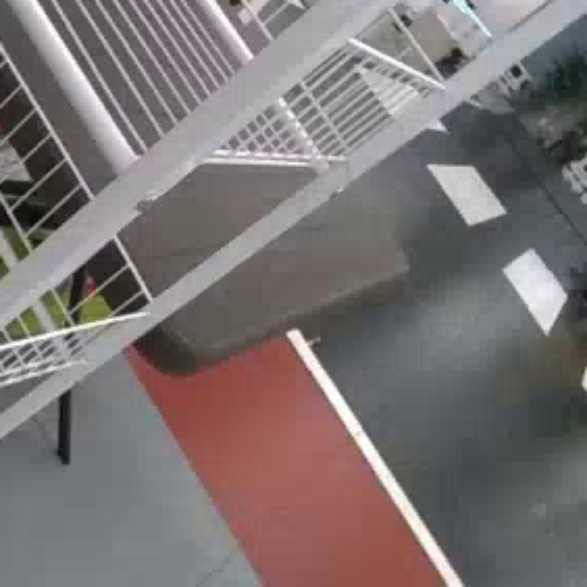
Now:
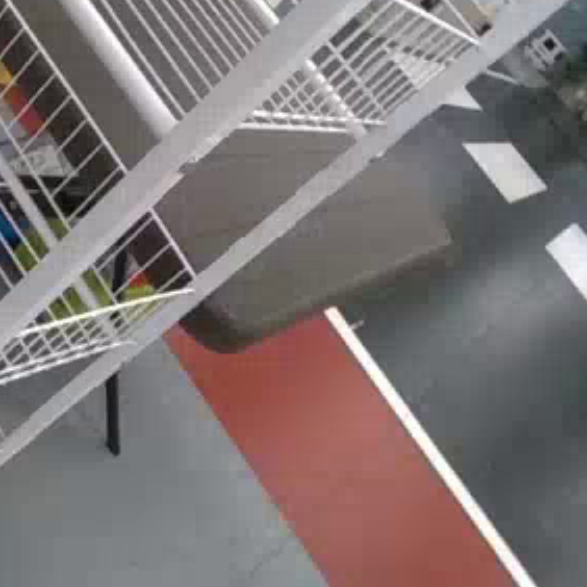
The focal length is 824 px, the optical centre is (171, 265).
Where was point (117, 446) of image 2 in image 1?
[67, 455]
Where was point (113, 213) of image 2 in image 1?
[73, 241]
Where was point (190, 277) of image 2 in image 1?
[146, 301]
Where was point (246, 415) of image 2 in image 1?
[199, 428]
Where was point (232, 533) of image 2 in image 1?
[179, 547]
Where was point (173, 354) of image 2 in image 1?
[129, 364]
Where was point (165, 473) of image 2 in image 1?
[115, 484]
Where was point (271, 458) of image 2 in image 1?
[222, 473]
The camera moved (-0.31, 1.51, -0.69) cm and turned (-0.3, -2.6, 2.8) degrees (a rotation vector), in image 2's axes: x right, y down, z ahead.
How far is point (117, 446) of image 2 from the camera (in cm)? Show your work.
Same point in image 1: (67, 455)
Lens distortion: small
Corrected for the turn = (67, 455) rotated by (0.3, 2.6, -2.8) degrees = (114, 454)
Disparity in y = 454 - 446 = 8 px, too small to triangulate
Estimated depth ~ 161.1 cm
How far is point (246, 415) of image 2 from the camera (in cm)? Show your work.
Same point in image 1: (199, 428)
Lens distortion: small
Corrected for the turn = (199, 428) rotated by (0.3, 2.6, -2.8) degrees = (244, 421)
Disparity in y = 421 - 415 = 6 px, too small to triangulate
Estimated depth ~ 200.4 cm
